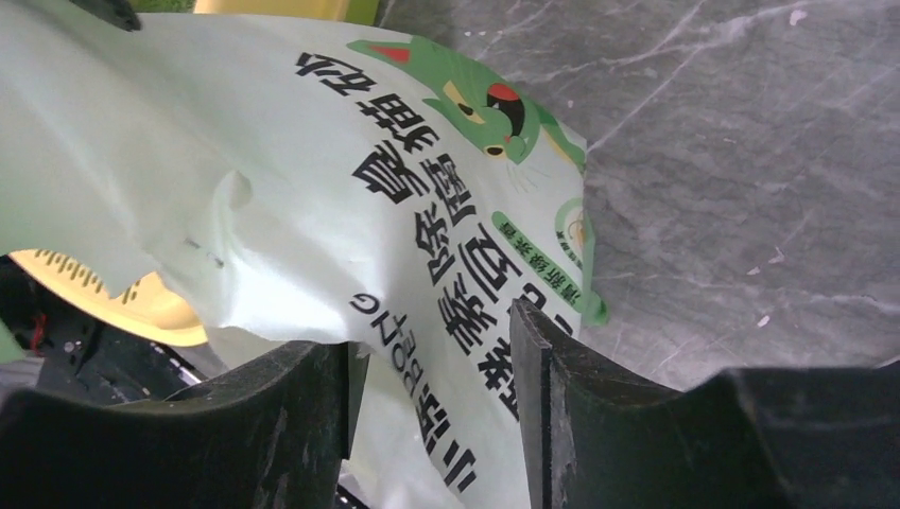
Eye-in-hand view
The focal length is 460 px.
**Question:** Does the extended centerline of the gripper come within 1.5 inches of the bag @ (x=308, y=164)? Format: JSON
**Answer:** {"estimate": false}

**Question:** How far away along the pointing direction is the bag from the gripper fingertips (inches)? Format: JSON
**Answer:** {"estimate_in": 0.9}

